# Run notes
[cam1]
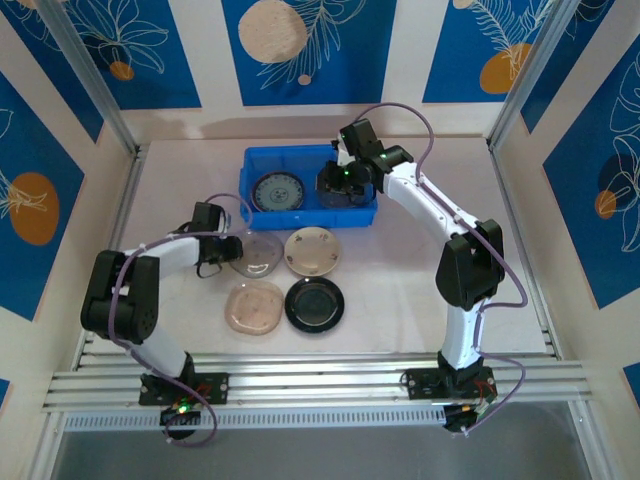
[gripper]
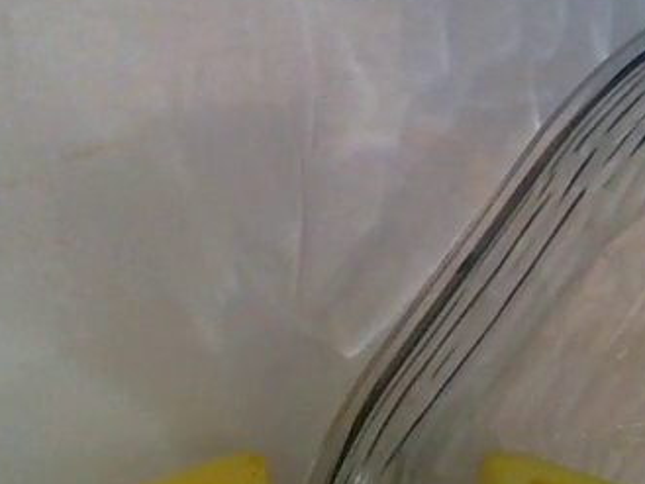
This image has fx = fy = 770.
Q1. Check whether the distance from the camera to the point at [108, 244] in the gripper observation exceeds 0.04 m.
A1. yes

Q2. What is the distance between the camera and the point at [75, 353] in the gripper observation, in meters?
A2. approx. 0.094 m

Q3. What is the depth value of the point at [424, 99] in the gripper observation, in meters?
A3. approx. 0.098 m

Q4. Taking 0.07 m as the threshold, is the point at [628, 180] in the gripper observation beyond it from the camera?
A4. yes

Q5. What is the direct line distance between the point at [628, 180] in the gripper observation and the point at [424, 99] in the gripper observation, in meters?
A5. approx. 0.031 m

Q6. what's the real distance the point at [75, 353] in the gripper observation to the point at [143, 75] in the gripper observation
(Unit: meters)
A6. approx. 0.034 m

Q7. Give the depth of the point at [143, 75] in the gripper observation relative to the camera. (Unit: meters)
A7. approx. 0.092 m

